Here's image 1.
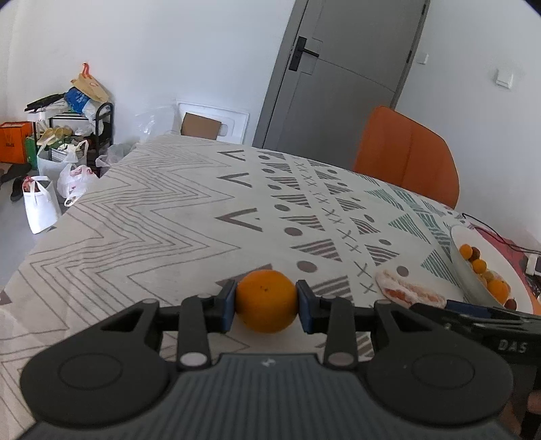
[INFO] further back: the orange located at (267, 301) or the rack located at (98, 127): the rack
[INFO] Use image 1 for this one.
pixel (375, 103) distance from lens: 145.4 centimeters
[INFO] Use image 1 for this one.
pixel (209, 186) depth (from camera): 28.0 centimeters
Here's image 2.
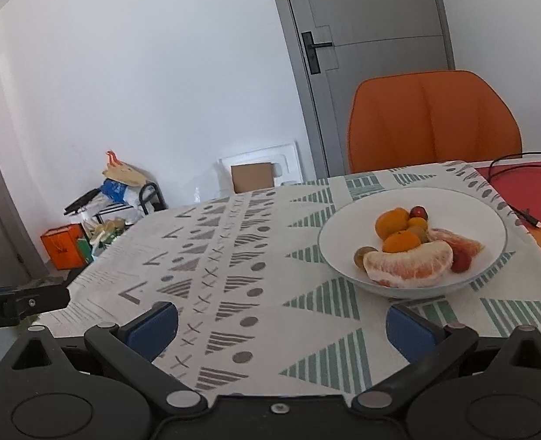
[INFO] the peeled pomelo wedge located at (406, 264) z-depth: 27.9 centimeters
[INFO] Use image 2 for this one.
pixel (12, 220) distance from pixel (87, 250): 84.7 centimeters
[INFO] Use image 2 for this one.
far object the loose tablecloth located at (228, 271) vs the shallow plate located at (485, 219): the loose tablecloth
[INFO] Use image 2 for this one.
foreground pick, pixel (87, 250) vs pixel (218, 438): pixel (218, 438)
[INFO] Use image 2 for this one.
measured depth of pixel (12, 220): 206.1 centimeters
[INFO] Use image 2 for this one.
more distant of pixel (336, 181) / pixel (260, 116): pixel (260, 116)
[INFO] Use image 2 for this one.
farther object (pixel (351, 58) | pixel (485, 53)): pixel (351, 58)
